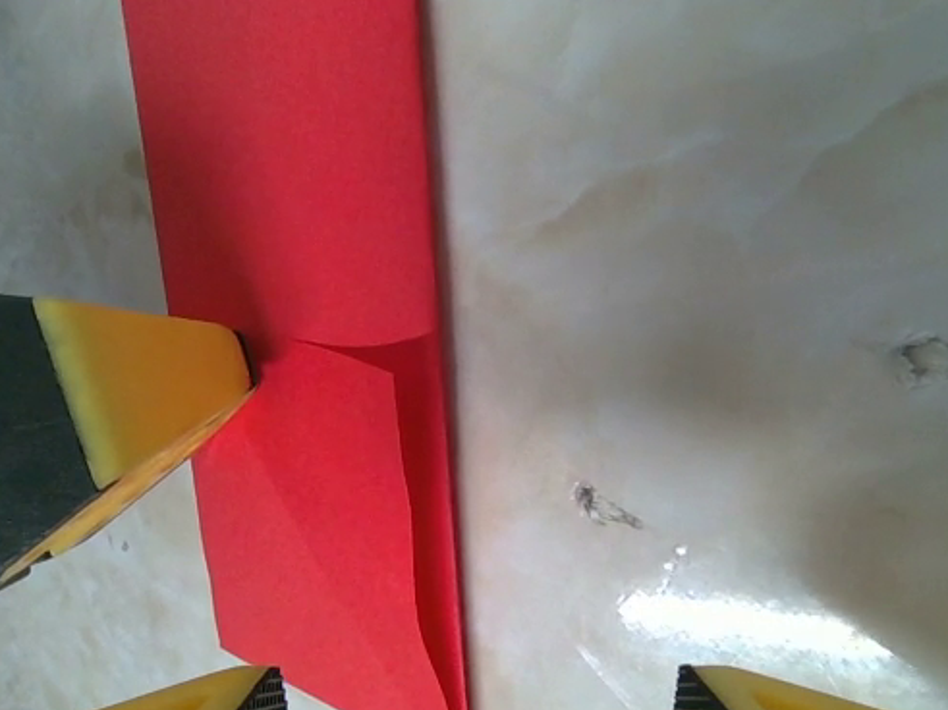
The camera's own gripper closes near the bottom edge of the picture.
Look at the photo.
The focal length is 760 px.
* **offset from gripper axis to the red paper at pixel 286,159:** left 3.8 centimetres, up 5.3 centimetres
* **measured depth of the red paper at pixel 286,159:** 15.0 centimetres
